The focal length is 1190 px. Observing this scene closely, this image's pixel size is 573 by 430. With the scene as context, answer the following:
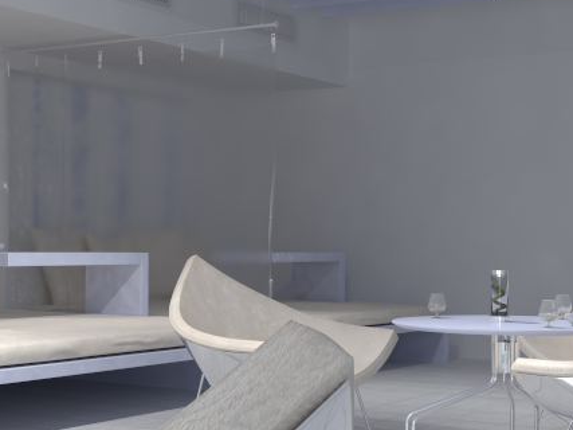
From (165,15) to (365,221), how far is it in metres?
2.51

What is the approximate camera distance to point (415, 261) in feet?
28.6

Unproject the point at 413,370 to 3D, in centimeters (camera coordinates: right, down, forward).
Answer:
(82, 100, 763)

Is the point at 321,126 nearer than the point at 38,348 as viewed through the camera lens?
No

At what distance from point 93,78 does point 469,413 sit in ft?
9.79

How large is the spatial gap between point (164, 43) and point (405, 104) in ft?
7.46

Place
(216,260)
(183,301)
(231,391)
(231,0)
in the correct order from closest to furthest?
(231,391), (183,301), (216,260), (231,0)

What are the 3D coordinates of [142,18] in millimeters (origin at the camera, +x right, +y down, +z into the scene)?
(-839, -1149, 7034)

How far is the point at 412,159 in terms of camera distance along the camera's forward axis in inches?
345

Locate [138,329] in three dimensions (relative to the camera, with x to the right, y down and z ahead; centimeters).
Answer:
(-69, 54, 554)

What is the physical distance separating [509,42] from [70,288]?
3.53 m

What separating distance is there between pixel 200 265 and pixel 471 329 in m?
1.35

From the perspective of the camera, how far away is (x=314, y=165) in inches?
363

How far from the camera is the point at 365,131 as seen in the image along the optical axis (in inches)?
353

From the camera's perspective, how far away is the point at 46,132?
7.24 metres

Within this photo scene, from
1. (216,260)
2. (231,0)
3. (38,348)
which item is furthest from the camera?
(231,0)

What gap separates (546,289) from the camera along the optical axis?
321 inches

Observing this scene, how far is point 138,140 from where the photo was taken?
6.85m

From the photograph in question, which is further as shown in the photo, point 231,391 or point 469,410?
point 469,410

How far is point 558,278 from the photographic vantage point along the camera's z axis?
812 centimetres

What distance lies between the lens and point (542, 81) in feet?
27.0

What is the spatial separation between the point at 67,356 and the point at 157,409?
2.83 ft
